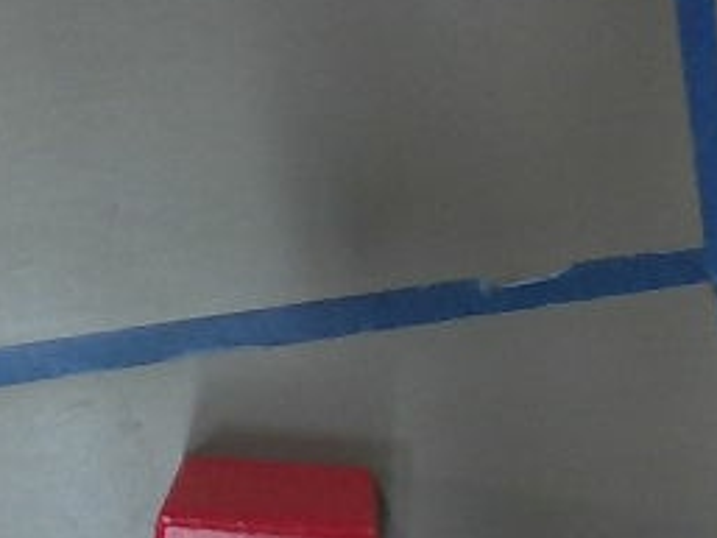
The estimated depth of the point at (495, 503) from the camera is 33.6 cm.
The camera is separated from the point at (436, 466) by 33.4 cm.
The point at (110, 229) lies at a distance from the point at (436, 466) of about 10.3 cm.
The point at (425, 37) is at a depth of 32.0 cm.
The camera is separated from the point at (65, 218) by 32.4 cm.
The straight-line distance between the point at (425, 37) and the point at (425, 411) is 9.4 cm.
